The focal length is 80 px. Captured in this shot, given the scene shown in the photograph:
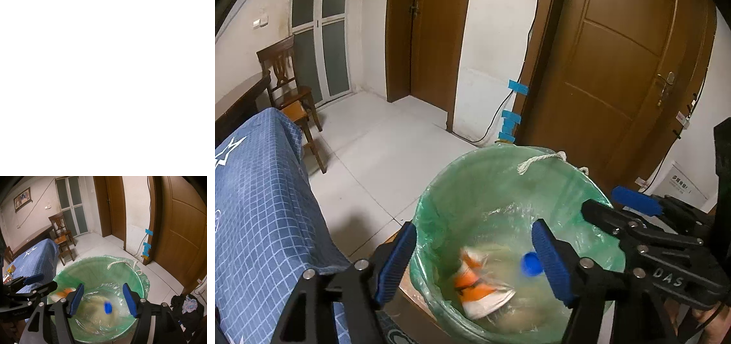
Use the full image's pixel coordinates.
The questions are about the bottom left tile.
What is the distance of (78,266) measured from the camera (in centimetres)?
24.7

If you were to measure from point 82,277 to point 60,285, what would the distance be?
0.266 feet

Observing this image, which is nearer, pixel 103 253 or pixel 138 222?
pixel 138 222

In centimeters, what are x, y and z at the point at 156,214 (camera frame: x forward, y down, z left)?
(65.0, -58.4, -62.4)

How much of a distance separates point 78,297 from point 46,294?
0.069 m

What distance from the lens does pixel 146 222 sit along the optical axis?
32.71 inches

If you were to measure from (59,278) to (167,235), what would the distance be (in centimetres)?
127.5

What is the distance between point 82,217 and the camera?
2.096 metres

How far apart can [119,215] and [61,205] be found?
5.354 ft

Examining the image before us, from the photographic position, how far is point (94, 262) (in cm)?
25.7

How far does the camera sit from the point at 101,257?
25.3 centimetres

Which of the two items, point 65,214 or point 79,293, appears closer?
point 79,293

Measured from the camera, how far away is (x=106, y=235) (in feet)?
7.144

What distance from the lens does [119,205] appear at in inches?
51.82

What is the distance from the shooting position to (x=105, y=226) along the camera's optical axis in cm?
198.0

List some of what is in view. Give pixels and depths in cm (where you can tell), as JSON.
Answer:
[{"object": "blue bottle cap", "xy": [107, 308]}, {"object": "green bag", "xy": [72, 270], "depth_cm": 24.1}, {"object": "wooden chair", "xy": [61, 234]}, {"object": "blue checked cloth", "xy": [33, 258]}]

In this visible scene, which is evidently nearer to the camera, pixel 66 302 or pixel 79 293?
pixel 66 302

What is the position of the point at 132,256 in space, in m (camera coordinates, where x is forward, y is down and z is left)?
(1.435, -0.140, -0.540)
